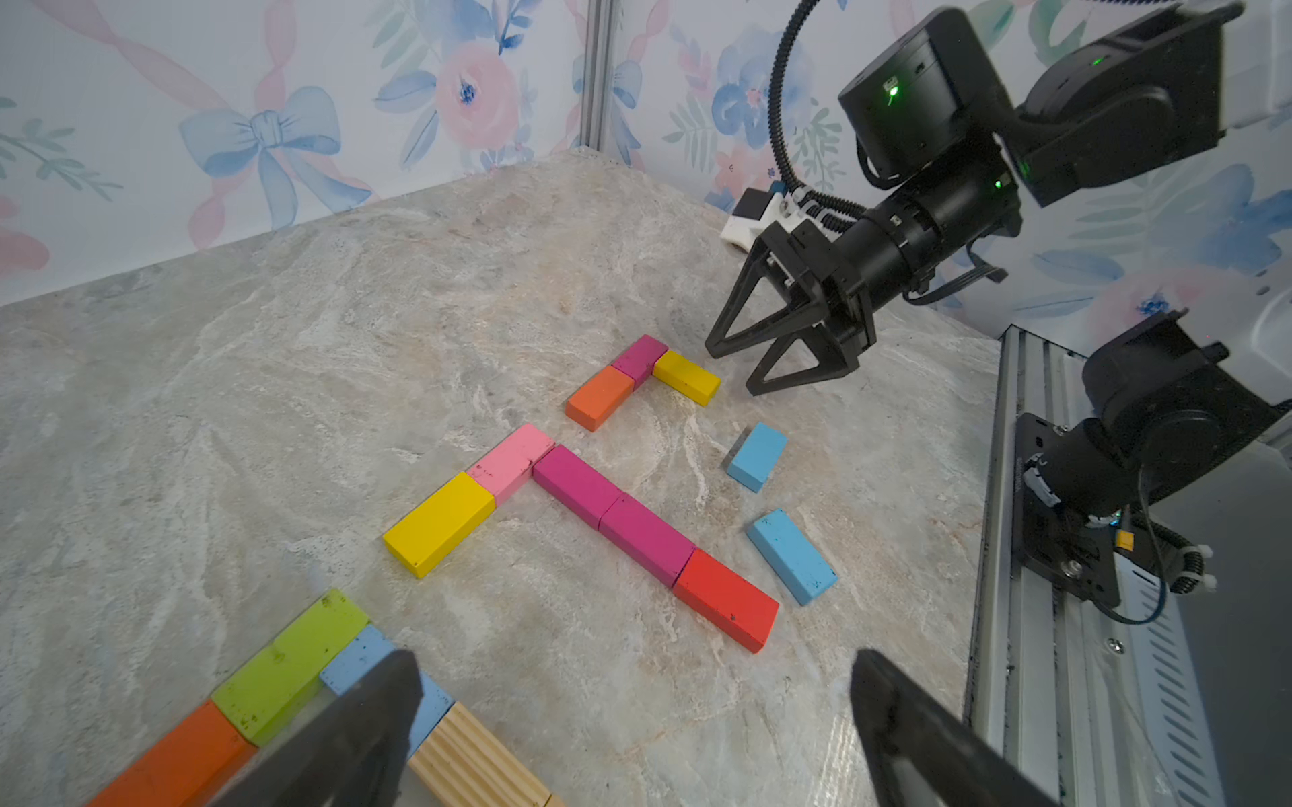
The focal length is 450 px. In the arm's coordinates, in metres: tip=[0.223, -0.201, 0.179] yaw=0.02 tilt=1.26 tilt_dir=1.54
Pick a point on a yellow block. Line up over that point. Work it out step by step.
Yellow block: at (687, 377)
Spot straight below the gripper: (584, 794)
Gap right in the picture ~ 0.070 m
Gap up in the picture ~ 0.279 m
Picture right, in the arm's axes = (cos(yaw), sin(yaw)) = (cos(0.02), sin(0.02)) = (1.000, 0.020)
Picture up, in the arm's axes = (-sin(yaw), cos(yaw)) = (-0.020, 1.000)
Move = gap right * picture right + gap up * picture up = 0.070 * (1.000, 0.020) + 0.279 * (-0.020, 1.000) = (0.064, 0.280) m
Target = tip + move = (0.223, -0.201) + (0.064, 0.280) = (0.287, 0.079) m
Length of the move = sqrt(0.064**2 + 0.280**2) = 0.287 m
Lined up already (within 0.02 m)? 0.287 >= 0.02, so no
